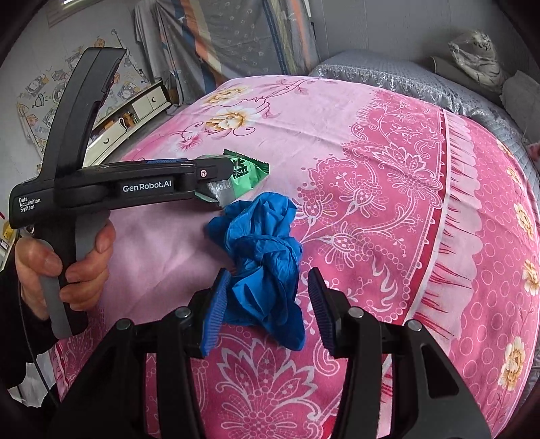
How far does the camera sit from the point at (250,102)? Roughly 33.1 centimetres.
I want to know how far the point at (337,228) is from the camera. Roughly 15.8 centimetres.
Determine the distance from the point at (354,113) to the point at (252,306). Roughly 27.8 centimetres.
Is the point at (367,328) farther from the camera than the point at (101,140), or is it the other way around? The point at (101,140).
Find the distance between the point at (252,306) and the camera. Roughly 10.8 centimetres.
